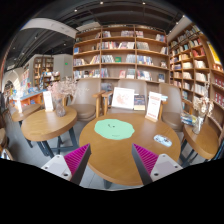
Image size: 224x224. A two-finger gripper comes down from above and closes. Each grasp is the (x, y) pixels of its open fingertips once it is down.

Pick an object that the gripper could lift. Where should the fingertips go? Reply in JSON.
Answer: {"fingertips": [[162, 144], [168, 138]]}

